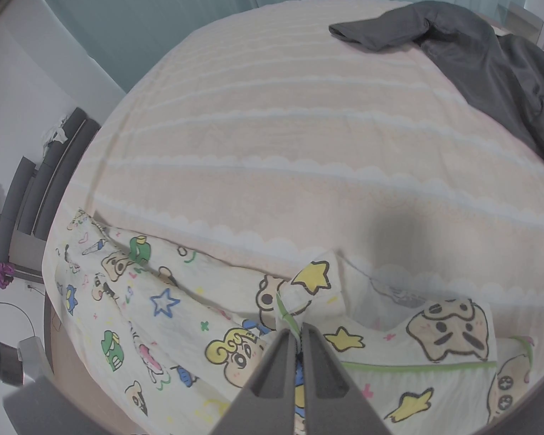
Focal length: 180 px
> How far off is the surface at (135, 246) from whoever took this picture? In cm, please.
18 centimeters
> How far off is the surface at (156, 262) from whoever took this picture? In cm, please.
17 centimeters
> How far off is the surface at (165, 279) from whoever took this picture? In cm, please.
16 centimeters
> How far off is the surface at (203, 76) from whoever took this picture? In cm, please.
33 centimeters
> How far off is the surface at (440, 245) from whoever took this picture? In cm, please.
10 centimeters
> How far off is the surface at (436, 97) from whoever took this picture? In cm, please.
15 centimeters
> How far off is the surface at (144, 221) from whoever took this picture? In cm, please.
21 centimeters
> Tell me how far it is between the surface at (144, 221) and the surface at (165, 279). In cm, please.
10 centimeters
